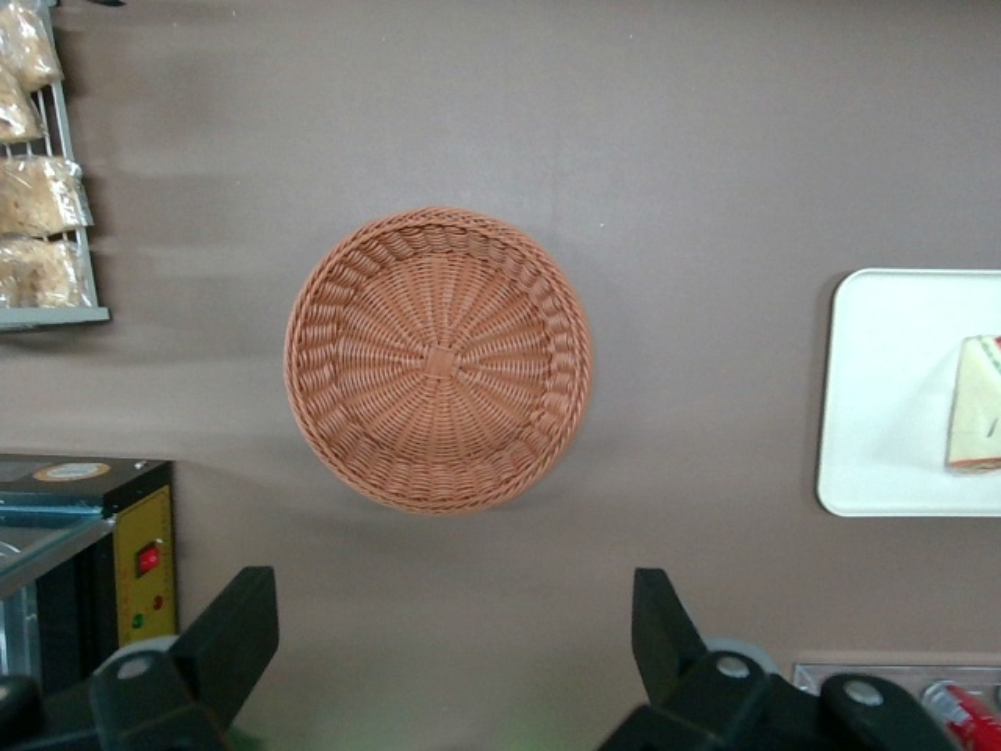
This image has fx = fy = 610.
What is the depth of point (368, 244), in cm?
57.2
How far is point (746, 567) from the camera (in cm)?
66.9
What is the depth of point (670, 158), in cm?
60.6
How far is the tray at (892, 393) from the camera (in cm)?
65.7
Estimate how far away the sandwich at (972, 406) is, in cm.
66.8
